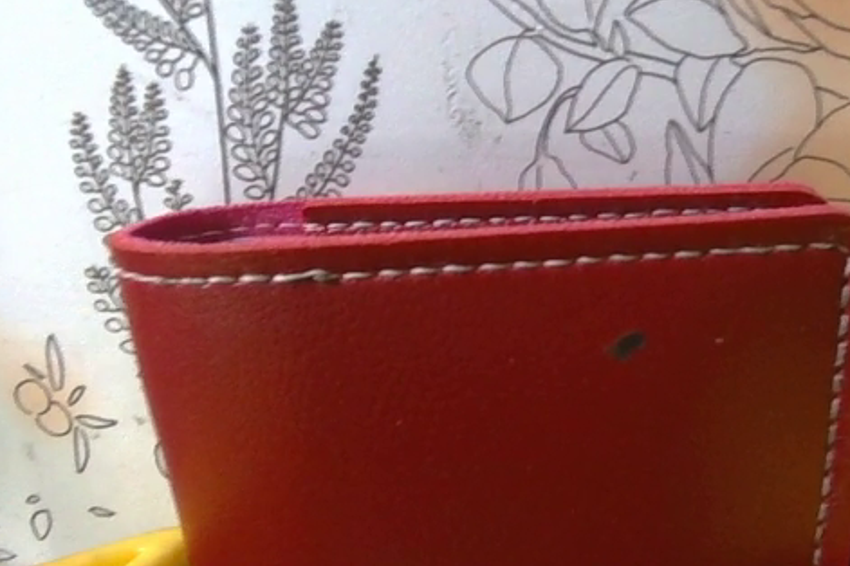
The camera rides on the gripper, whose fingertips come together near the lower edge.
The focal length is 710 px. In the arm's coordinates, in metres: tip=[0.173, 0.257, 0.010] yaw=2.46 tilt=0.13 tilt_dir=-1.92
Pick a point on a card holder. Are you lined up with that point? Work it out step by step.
Card holder: at (502, 469)
Going straight down, the gripper lands at: (534, 556)
Gap right in the picture ≈ -0.002 m
Gap up in the picture ≈ 0.027 m
Picture right, in the arm's axes = (cos(yaw), sin(yaw)) = (cos(2.46), sin(2.46)) = (-0.777, 0.630)
Picture up, in the arm's axes = (-sin(yaw), cos(yaw)) = (-0.630, -0.777)
Move = gap right * picture right + gap up * picture up = -0.002 * (-0.777, 0.630) + 0.027 * (-0.630, -0.777) = (-0.015, -0.022) m
Target = tip + move = (0.173, 0.257) + (-0.015, -0.022) = (0.158, 0.235) m
Distance to move = sqrt((-0.015)^2 + (-0.022)^2) = 0.027 m
Lined up (within 0.02 m)? 0.027 >= 0.02, so no
